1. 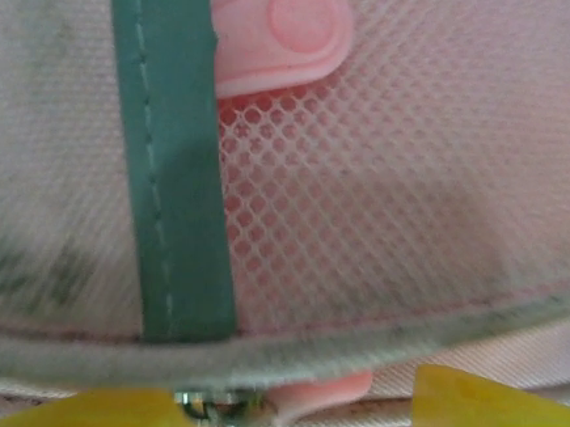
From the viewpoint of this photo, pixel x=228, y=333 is 6.4 centimetres away.
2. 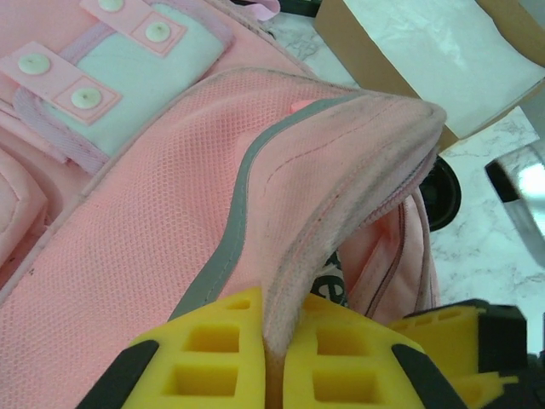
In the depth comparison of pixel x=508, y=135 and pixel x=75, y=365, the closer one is pixel x=75, y=365.
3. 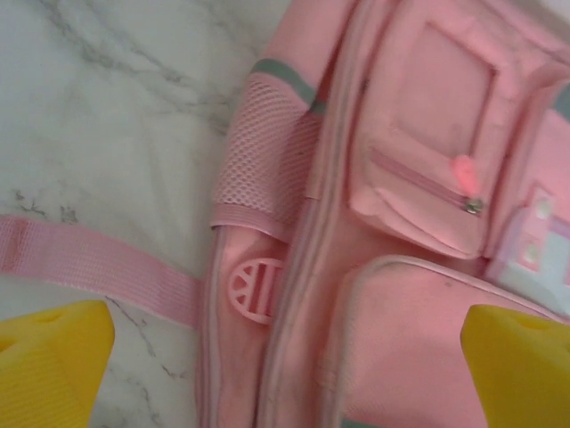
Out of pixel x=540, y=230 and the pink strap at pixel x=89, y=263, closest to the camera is the pink strap at pixel x=89, y=263.
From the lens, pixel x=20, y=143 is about 16.3 centimetres away.
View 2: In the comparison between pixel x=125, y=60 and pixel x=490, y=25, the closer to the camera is pixel x=125, y=60.
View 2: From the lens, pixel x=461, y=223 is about 35.3 centimetres away.
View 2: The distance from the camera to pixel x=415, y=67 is 35.8 centimetres.
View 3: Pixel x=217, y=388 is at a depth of 15.6 centimetres.
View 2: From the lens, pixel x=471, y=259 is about 34.3 centimetres away.
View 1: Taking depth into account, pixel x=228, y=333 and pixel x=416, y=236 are 2.8 centimetres apart.
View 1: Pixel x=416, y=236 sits 6.8 centimetres from the camera.
